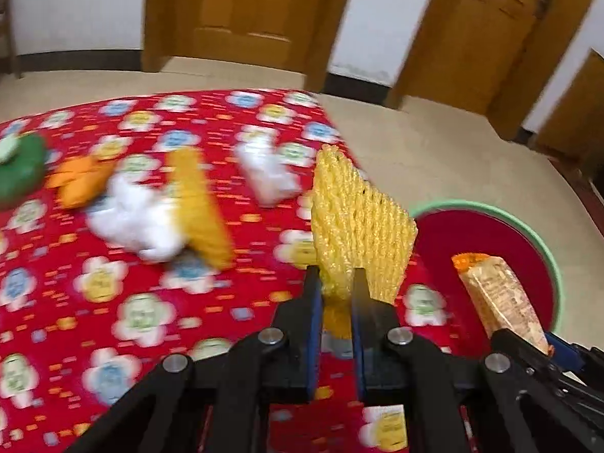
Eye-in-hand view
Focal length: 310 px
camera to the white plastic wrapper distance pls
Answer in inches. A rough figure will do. About 10 in
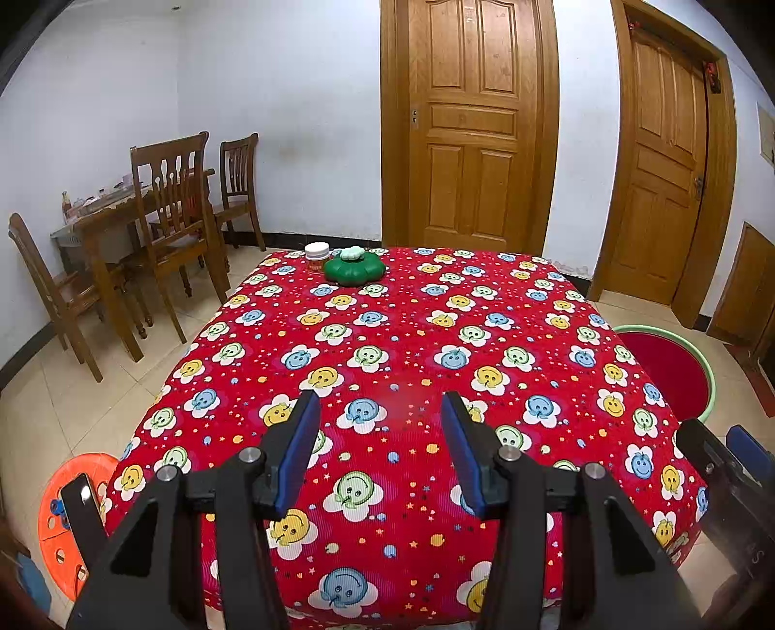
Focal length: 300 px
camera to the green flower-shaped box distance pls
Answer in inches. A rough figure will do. About 17 in
